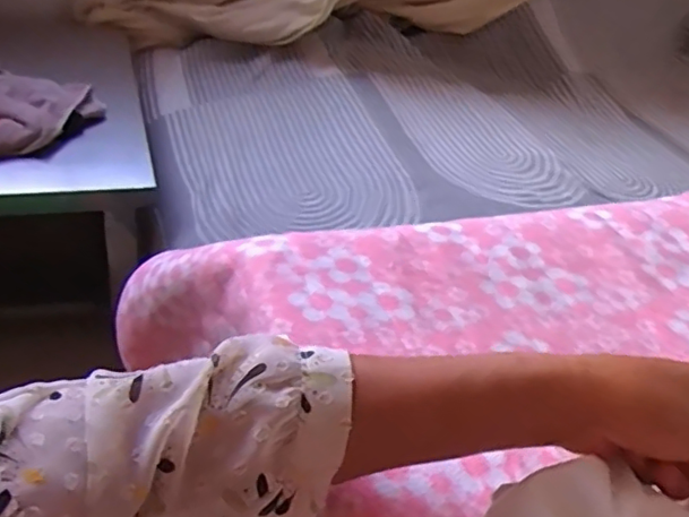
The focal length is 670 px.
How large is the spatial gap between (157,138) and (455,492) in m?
0.953

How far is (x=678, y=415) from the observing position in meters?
0.339

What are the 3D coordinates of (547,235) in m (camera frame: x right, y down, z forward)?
(0.182, -0.020, 0.624)

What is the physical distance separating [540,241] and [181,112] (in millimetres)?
859

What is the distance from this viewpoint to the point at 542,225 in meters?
0.642

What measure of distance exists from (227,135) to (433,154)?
0.375 meters

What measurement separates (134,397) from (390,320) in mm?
231

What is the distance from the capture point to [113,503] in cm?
28.9

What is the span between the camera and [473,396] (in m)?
0.343

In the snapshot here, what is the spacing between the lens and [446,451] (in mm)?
361

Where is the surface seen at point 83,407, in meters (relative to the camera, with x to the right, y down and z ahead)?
(-0.125, 0.071, 0.307)

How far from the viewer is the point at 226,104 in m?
1.321

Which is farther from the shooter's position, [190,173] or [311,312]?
[190,173]

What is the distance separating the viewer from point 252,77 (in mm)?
1395

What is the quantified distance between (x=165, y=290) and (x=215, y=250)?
9.1cm

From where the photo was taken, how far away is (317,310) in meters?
0.495

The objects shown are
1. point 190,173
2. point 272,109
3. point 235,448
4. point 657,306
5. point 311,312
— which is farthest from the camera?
point 272,109

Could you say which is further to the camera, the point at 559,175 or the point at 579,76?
the point at 579,76

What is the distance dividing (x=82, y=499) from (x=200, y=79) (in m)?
1.237

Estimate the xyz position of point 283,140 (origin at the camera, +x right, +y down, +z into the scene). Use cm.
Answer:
(-11.3, -21.6, 123.7)

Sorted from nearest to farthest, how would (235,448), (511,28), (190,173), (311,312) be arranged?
(235,448)
(311,312)
(190,173)
(511,28)

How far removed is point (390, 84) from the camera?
4.561 feet

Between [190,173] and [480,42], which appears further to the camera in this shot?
[480,42]
